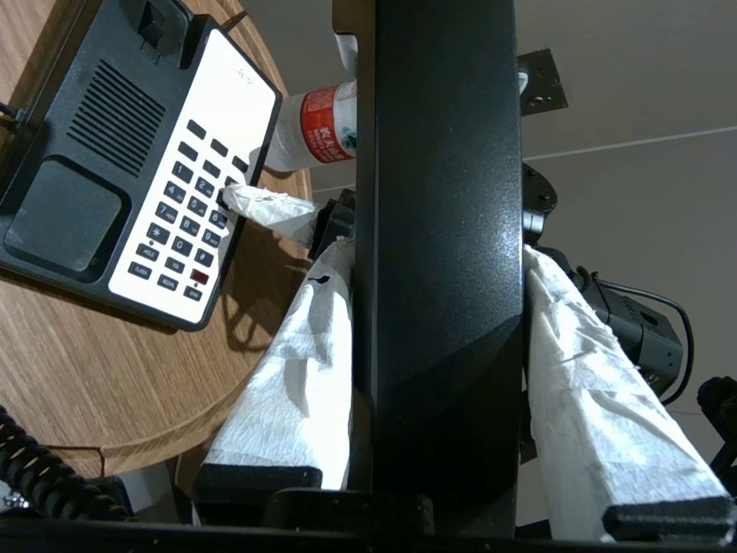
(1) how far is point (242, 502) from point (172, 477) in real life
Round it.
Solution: 84 centimeters
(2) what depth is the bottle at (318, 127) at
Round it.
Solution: 42 centimeters
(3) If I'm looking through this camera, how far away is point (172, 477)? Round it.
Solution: 79 centimeters
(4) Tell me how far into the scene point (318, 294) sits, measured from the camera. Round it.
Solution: 9 centimeters
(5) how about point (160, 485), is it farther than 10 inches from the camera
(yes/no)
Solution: yes
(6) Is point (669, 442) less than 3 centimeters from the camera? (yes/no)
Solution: no
